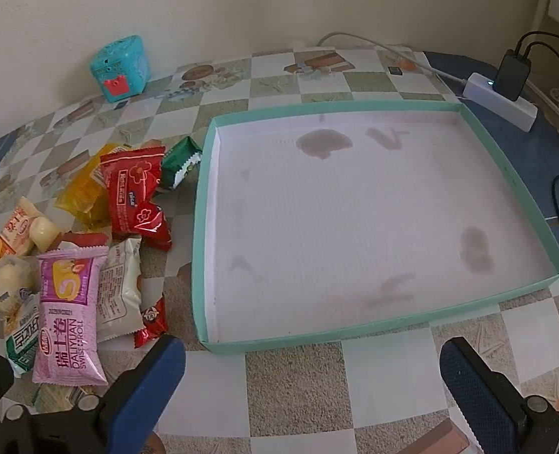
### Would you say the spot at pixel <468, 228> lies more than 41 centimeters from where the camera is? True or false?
False.

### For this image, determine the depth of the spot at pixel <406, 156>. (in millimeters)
288 millimeters.

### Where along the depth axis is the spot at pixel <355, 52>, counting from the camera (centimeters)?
42.8 centimeters.

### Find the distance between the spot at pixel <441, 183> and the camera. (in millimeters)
265 millimeters.

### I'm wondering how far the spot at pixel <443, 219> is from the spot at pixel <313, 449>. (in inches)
8.2 inches.

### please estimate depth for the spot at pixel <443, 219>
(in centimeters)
24.0 centimeters.

